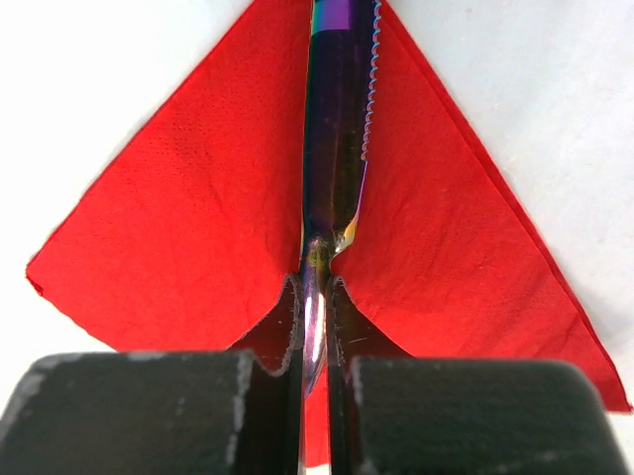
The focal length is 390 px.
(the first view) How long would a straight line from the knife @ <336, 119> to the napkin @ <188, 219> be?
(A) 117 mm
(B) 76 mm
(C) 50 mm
(B)
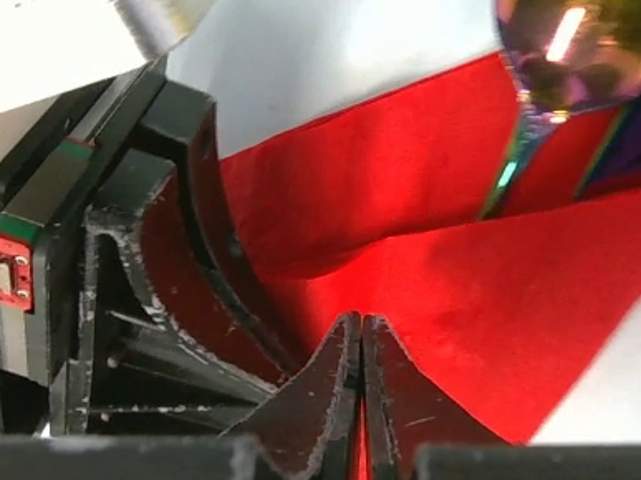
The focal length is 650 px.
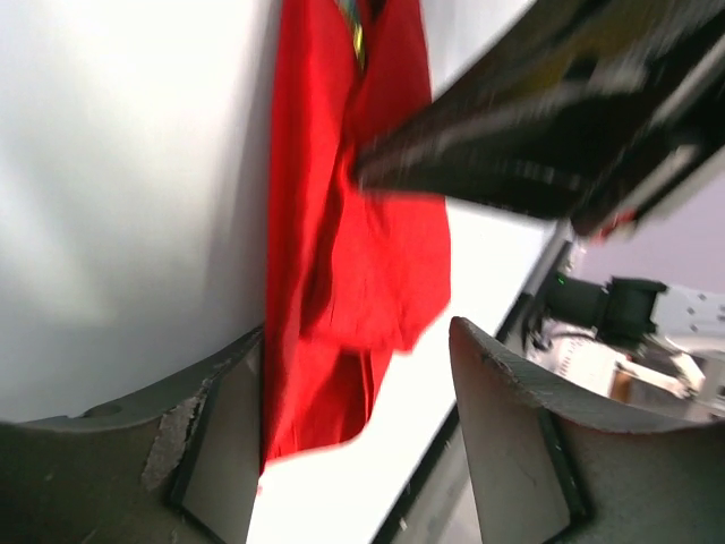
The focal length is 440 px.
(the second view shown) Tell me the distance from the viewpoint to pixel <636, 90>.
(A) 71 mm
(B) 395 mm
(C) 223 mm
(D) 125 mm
(D)
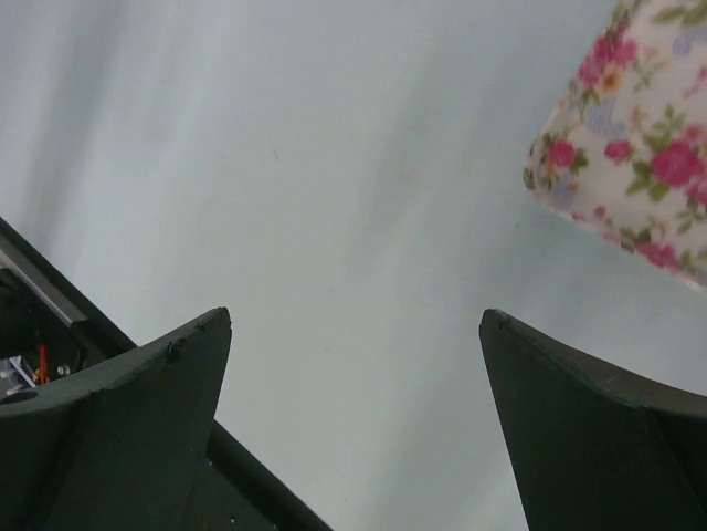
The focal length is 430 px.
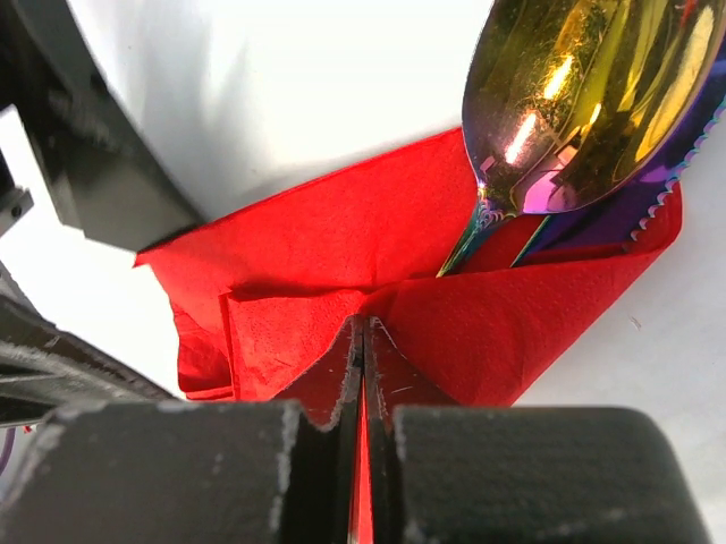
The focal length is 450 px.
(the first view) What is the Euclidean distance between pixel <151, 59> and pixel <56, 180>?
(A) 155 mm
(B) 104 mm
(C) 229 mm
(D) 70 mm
(D)
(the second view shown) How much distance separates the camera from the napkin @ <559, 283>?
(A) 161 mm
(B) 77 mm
(A)
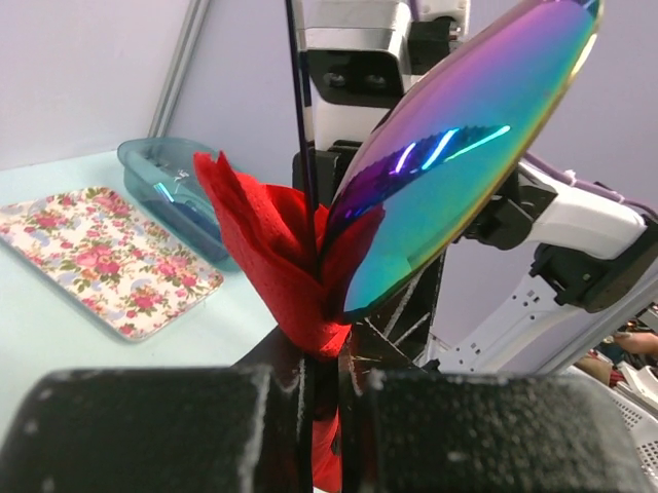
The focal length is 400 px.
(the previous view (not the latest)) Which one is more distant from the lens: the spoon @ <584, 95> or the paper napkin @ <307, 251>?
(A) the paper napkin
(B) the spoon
(A)
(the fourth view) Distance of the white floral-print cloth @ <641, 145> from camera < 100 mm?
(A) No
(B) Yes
(A)
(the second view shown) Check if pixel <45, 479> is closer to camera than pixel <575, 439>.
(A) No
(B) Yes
(B)
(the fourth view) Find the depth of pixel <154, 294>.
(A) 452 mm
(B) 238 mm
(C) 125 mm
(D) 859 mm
(A)
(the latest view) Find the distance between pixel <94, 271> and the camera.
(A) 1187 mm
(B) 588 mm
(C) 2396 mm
(B)
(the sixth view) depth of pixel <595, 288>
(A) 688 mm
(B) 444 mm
(B)
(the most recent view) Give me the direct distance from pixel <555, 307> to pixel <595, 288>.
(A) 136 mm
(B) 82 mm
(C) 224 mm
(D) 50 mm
(D)
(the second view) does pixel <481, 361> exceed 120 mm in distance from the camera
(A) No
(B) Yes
(B)
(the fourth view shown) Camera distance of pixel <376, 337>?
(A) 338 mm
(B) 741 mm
(A)
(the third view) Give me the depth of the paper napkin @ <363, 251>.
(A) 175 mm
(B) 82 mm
(A)
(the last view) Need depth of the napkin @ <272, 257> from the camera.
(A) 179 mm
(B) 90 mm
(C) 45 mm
(B)
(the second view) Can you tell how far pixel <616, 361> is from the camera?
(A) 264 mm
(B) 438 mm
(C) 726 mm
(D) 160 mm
(D)
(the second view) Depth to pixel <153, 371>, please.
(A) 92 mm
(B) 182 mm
(B)
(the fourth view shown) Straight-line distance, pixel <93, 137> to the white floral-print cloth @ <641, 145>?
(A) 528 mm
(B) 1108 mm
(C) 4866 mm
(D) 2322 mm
(A)
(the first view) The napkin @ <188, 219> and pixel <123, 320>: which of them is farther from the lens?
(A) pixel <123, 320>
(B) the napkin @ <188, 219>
(A)
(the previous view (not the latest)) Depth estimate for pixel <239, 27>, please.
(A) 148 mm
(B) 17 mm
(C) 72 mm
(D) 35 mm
(A)
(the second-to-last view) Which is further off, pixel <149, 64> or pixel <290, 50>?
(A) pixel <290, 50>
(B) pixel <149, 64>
(B)
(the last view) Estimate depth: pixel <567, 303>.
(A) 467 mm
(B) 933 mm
(A)
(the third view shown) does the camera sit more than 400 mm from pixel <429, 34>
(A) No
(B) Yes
(A)
